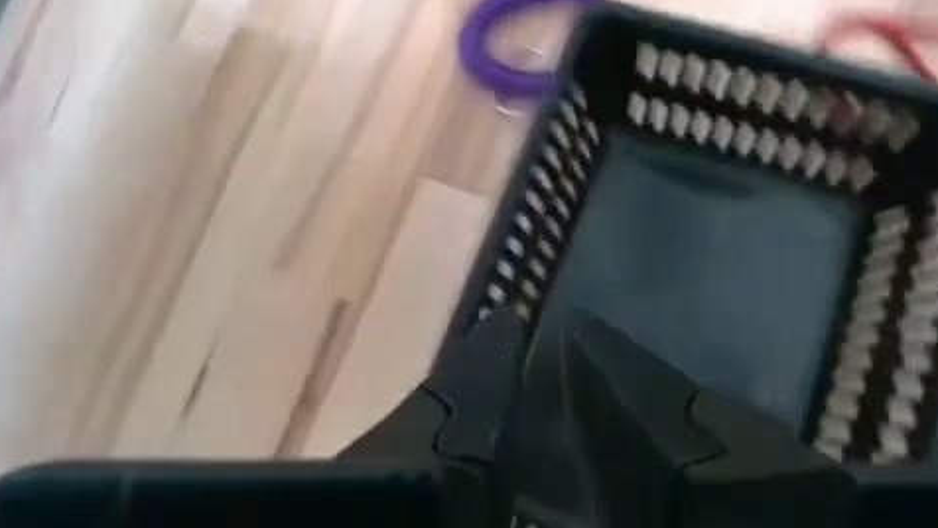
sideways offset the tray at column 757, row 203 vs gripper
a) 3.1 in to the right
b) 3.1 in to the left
a) 3.1 in to the right
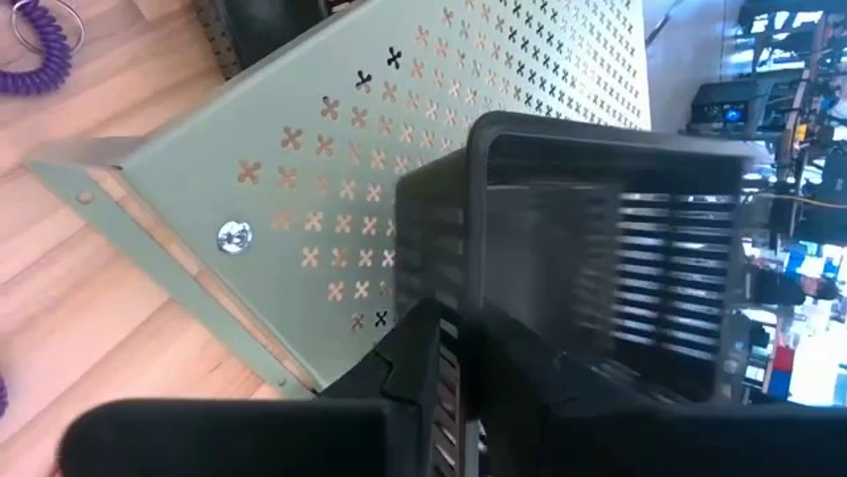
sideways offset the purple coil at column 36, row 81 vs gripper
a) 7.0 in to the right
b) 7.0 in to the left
b) 7.0 in to the left
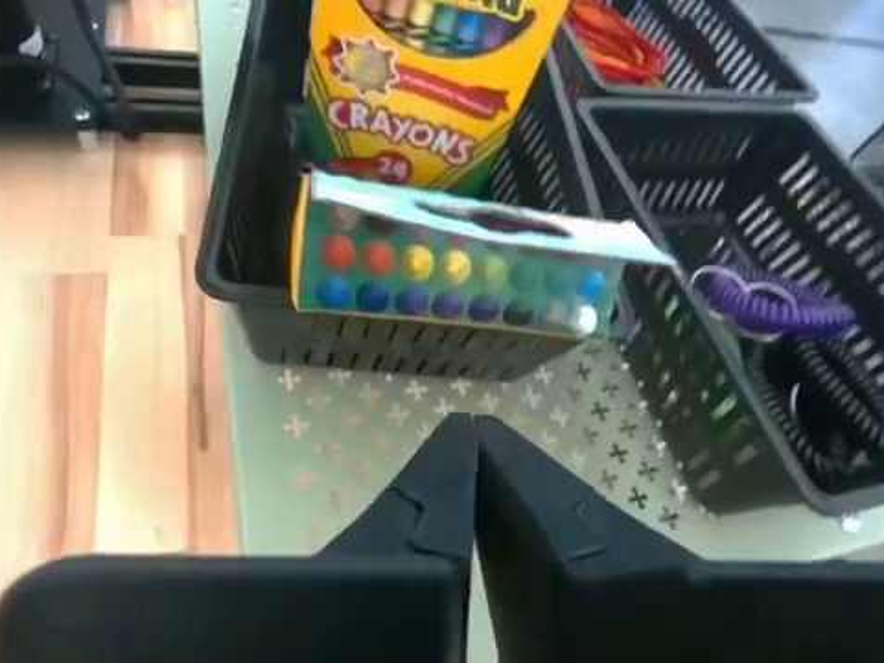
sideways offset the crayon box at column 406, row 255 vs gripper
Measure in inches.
0.6 in to the left.
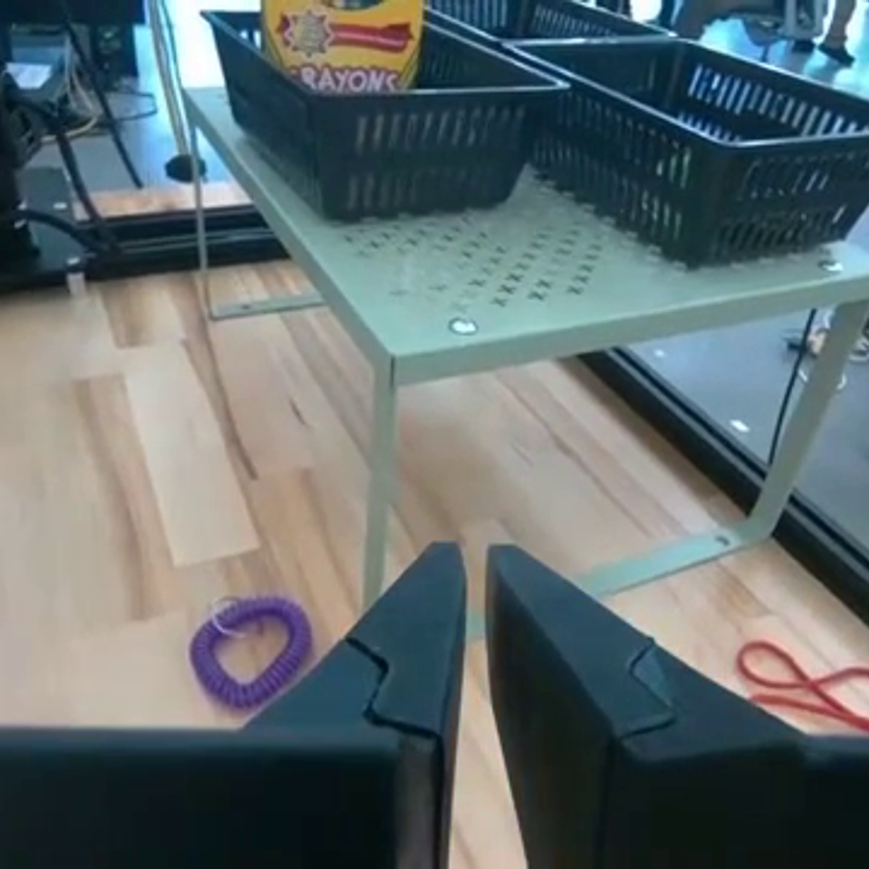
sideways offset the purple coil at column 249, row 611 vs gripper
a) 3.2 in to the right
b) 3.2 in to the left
b) 3.2 in to the left
